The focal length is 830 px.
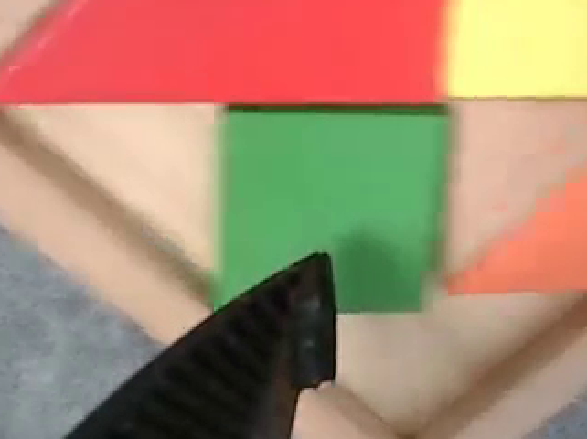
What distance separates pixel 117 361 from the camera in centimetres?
16.3

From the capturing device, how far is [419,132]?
144 mm

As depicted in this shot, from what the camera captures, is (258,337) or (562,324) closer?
(258,337)

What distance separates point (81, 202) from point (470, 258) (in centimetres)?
7.1

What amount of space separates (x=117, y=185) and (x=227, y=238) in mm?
21

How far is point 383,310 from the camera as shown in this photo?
0.158 metres

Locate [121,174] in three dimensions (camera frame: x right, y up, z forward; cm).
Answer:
(-3.0, 0.8, 14.8)

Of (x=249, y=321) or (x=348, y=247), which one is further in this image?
(x=348, y=247)

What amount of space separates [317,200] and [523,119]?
4.0cm

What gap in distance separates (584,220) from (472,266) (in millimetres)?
23

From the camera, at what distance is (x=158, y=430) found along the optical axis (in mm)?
96

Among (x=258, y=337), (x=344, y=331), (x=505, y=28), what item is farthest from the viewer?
(x=344, y=331)

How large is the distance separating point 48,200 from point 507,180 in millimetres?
81

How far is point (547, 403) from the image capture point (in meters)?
0.170

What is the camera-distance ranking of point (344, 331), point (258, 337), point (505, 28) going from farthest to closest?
point (344, 331)
point (505, 28)
point (258, 337)

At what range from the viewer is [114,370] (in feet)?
0.539

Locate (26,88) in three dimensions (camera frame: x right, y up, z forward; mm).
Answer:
(-43, 21, 138)

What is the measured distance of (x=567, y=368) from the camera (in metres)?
0.166

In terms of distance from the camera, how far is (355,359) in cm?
16.7

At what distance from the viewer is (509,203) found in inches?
6.04

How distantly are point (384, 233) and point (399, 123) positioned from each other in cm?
2.1

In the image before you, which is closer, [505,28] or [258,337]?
[258,337]

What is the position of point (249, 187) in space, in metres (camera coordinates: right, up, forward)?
(-0.008, 0.006, 0.146)
